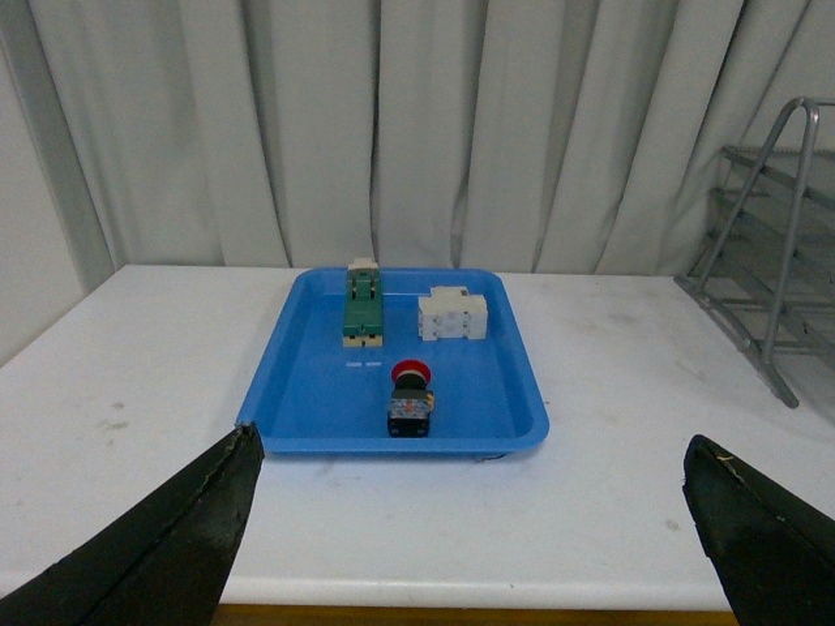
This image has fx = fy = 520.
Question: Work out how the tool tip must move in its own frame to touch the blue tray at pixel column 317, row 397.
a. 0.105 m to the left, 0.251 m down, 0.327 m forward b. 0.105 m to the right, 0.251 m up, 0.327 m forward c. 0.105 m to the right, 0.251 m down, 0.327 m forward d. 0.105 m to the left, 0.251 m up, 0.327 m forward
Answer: a. 0.105 m to the left, 0.251 m down, 0.327 m forward

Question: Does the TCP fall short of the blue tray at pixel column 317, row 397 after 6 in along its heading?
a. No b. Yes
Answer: b. Yes

